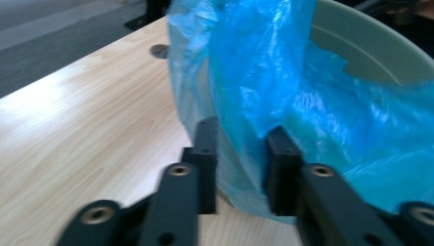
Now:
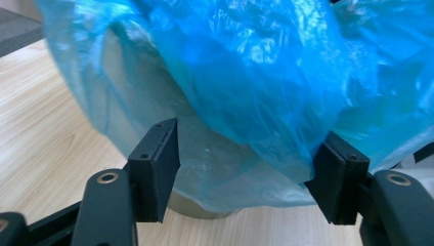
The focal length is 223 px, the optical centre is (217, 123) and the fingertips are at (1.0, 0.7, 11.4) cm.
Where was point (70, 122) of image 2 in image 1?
[150, 109]
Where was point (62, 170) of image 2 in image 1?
[144, 148]
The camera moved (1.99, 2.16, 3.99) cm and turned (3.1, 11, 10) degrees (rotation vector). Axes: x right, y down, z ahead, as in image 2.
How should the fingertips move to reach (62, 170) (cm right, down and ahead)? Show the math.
Match in image 1: (144, 148)
Lens distortion: small
Without the rotation = (144, 148) rotated by (-3.1, -11, -10) degrees = (99, 180)
Disparity in x = 99 − 62 = 37 px
Pixels from centre = 99 − 217 = -118 px
Depth = (focal length × move right − pixels from centre × move ahead) / disparity = (223 × 1.99 − (-118) × 3.99) / 37 = (443.77 − (-470.82)) / 37 = 914.59 / 37 = 24.7 cm
Right of the camera ≈ -17.3 cm
Down from the camera ≈ 5.3 cm
Offset = (right, down, depth) − fingertips = (-17.3, 5.3, 24.7) − (1.0, 0.7, 11.4) = (-18.3, 4.6, 13.3) cm
Is that point where the fingertips would close? no
